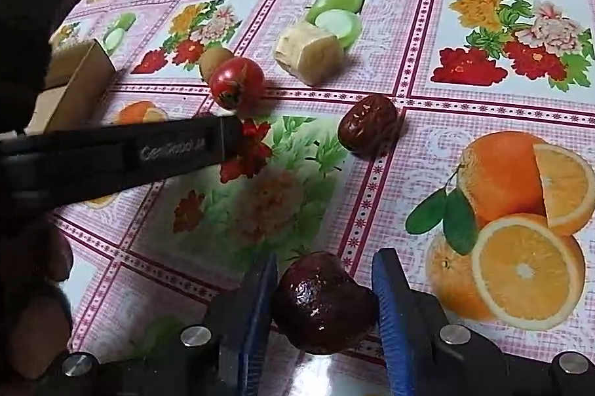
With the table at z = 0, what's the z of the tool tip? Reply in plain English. The drop is 33 millimetres.
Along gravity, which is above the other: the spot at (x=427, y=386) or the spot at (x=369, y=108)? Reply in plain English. It's the spot at (x=427, y=386).
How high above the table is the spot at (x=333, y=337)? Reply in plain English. It's 44 millimetres up.
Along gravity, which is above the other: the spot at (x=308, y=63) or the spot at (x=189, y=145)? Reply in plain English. The spot at (x=189, y=145) is higher.
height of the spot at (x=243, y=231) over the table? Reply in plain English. It's 0 millimetres up.
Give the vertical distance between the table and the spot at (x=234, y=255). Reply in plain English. It's 0 millimetres up.
